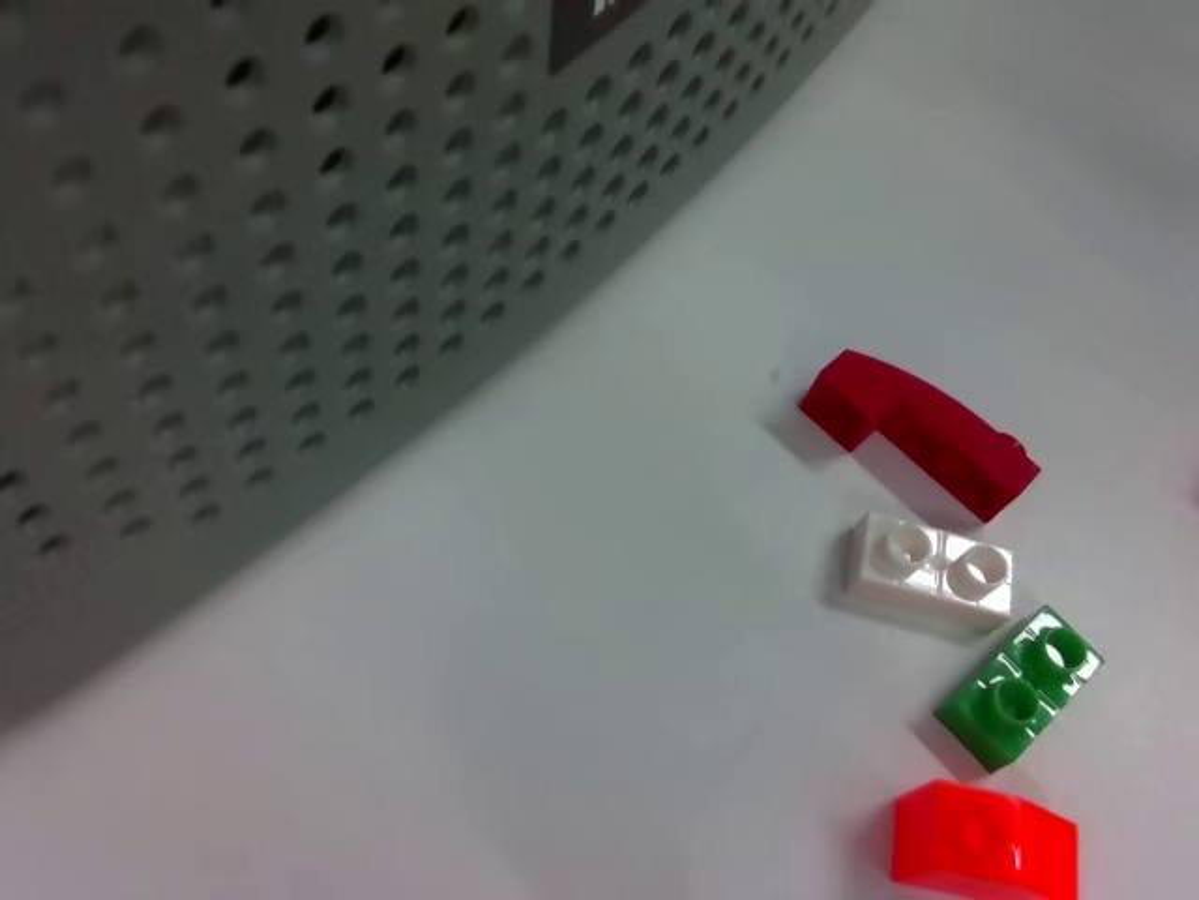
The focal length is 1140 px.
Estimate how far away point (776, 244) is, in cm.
27.6
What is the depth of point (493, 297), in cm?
20.3
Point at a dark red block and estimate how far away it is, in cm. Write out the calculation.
Location: (858, 398)
Edge pixels: (818, 380), (1024, 487)
Size in the image = √((1024 - 818)² + (487 - 380)²) = 232 px
Actual size ≈ 4.7 cm
Depth = focal length × actual size / size in the image = 1140 × 4.7 / 232 = 23.1 cm
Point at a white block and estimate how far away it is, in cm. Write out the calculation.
Location: (909, 567)
Edge pixels: (852, 554), (1011, 593)
Size in the image = √((1011 - 852)² + (593 - 554)²) = 164 px
Actual size ≈ 3.2 cm
Depth = focal length × actual size / size in the image = 1140 × 3.2 / 164 = 22.2 cm
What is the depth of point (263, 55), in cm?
11.8
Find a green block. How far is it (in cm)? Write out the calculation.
Location: (1008, 702)
Edge pixels: (964, 746), (1076, 634)
Size in the image = √((1076 - 964)² + (746 - 634)²) = 158 px
Actual size ≈ 3.2 cm
Depth = focal length × actual size / size in the image = 1140 × 3.2 / 158 = 23.1 cm
